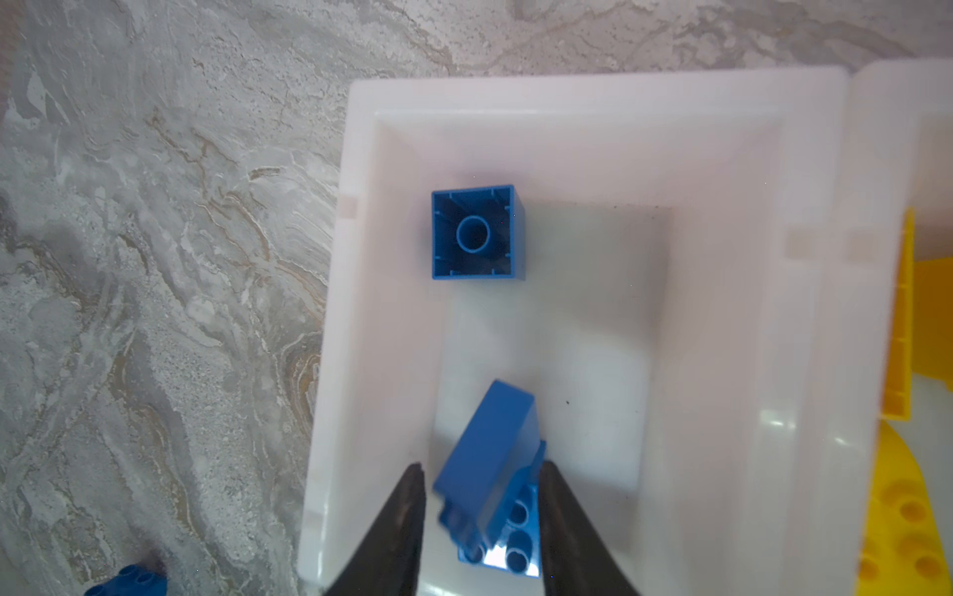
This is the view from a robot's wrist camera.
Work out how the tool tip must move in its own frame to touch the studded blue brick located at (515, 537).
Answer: It's 14 mm right, 42 mm down and 9 mm forward in the gripper's frame.
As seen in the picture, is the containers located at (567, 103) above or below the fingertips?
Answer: The containers located at (567, 103) appears above the fingertips in the picture.
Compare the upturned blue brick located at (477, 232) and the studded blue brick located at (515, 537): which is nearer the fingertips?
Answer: The answer is the studded blue brick.
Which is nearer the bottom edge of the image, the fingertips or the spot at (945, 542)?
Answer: The spot at (945, 542) is closer to the bottom edge than the fingertips.
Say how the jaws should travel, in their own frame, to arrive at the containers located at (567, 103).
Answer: The hand-frame displacement from the fingertips to the containers located at (567, 103) is 23 mm right, 89 mm up and 32 mm forward.
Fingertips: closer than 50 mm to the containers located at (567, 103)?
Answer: no
